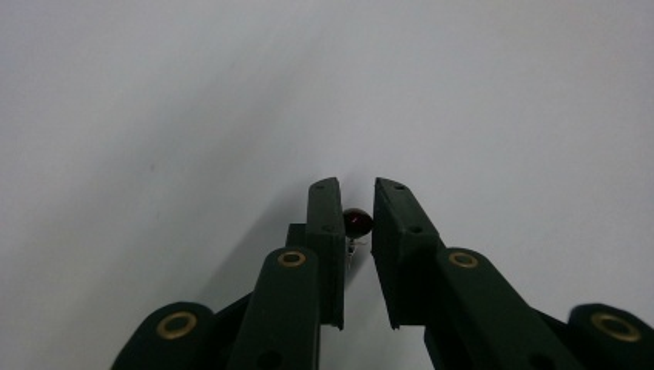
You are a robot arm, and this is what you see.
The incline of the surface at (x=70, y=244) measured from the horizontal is 0°.
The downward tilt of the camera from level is 72°.
